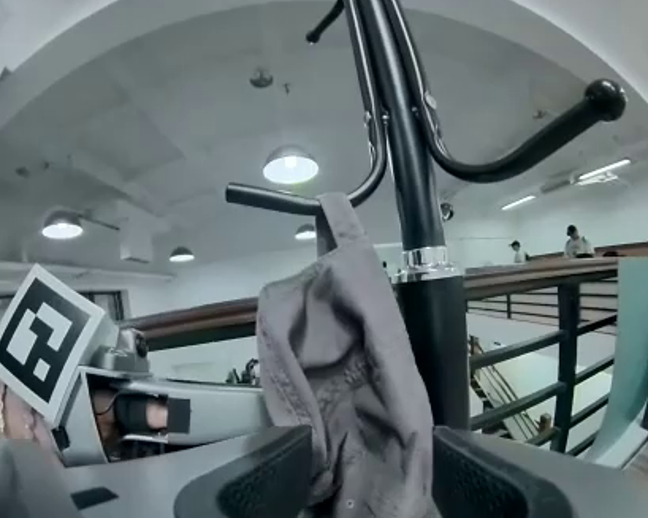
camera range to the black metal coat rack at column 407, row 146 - 17cm
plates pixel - Not in frame
